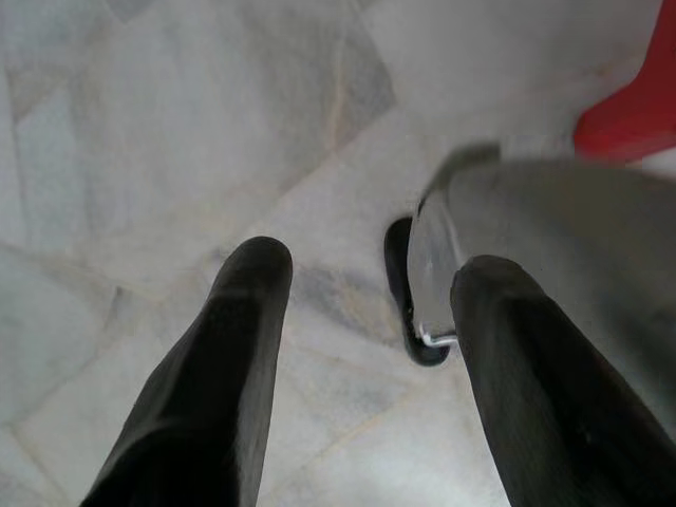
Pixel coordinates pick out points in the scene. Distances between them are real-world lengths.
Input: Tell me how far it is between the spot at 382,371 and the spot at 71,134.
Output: 0.570 m.
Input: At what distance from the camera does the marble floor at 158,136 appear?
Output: 0.618 m.
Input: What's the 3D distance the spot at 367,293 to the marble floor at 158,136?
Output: 0.373 m.
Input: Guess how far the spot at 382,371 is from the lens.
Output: 0.608 m.
